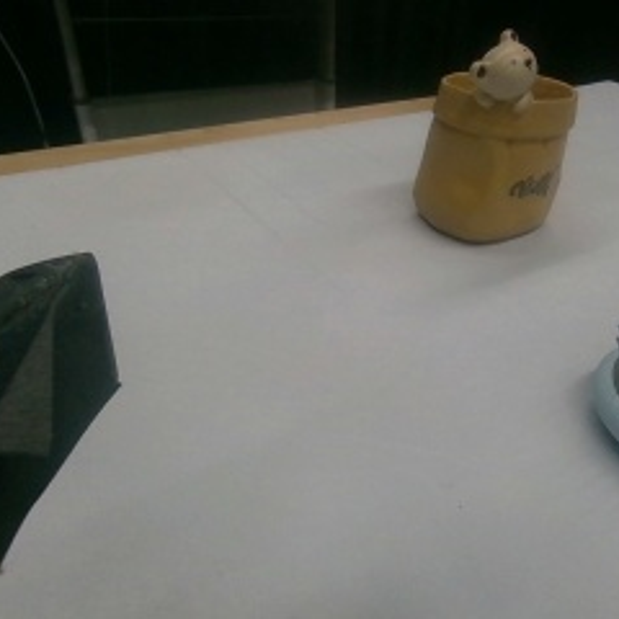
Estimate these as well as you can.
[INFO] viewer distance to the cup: 28.8 cm
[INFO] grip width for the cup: 7.3 cm
